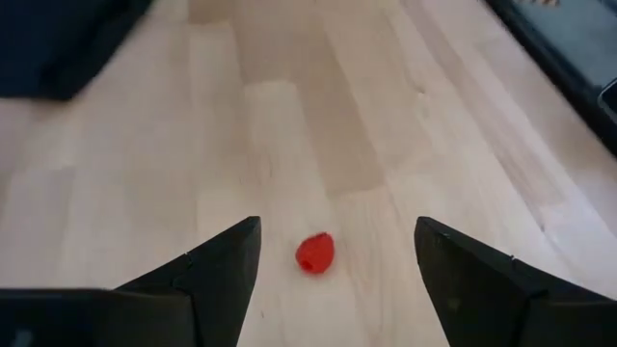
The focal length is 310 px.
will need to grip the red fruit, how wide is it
roughly 2 centimetres
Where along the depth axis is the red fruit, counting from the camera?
Roughly 19 centimetres.
